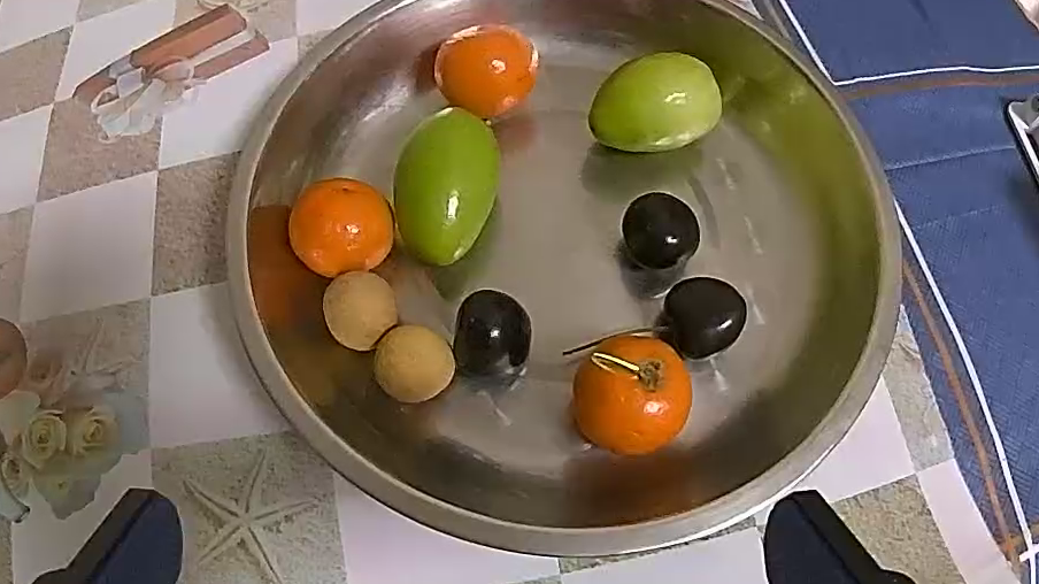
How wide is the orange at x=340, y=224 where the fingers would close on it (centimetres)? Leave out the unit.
3.5
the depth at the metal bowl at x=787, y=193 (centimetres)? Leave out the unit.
25.3
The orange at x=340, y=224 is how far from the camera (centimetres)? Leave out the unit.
22.9
